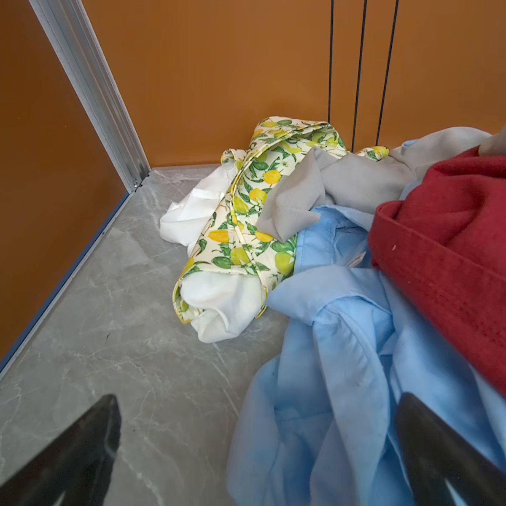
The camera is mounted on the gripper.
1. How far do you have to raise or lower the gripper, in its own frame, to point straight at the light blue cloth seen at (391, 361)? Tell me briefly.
It's 43mm down in the gripper's frame.
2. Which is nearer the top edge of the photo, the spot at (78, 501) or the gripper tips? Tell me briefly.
The gripper tips are closer to the top edge than the spot at (78, 501).
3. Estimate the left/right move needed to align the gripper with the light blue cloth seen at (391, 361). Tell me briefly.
79mm to the right.
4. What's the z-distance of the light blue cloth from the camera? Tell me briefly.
About 167mm from the camera.
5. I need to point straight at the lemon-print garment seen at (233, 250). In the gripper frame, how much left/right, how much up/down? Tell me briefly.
Move the gripper 22mm to the left and 36mm down.
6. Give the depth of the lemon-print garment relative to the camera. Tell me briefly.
Its depth is about 271mm.
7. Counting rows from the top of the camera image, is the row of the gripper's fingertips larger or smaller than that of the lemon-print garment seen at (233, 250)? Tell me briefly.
The row number is larger for the gripper's fingertips.
